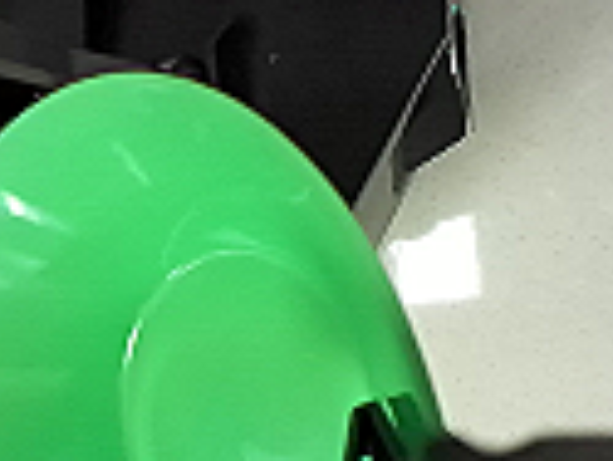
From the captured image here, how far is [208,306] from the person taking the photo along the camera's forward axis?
190mm

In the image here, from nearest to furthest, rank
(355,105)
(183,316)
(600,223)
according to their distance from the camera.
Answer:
(183,316) → (355,105) → (600,223)

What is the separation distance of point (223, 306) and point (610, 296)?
678mm

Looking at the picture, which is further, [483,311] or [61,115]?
[483,311]

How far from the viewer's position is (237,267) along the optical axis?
185mm

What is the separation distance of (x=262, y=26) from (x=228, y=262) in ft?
1.15

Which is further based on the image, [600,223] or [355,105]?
[600,223]

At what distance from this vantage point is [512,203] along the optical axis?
2.269ft

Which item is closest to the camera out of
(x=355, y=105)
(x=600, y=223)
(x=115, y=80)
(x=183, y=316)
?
(x=115, y=80)

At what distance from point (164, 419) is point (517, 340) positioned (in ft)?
2.13

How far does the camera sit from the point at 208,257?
19.0 cm

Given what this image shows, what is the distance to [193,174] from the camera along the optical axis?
17.1 cm

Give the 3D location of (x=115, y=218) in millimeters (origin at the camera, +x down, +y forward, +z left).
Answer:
(-5, 185, 79)

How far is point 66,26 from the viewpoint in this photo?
1.791 feet

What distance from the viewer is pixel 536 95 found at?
0.67 meters

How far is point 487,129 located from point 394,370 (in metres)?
0.66

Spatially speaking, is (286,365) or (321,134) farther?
(321,134)

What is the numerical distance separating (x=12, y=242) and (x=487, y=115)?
67.9 cm

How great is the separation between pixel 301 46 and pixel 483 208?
0.42 metres

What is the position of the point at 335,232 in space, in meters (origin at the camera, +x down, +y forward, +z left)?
(0.001, 0.131, -0.009)

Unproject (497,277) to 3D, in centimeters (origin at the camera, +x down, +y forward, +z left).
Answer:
(7.5, 70.4, -30.7)

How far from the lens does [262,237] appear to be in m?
0.17

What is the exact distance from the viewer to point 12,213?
182 millimetres
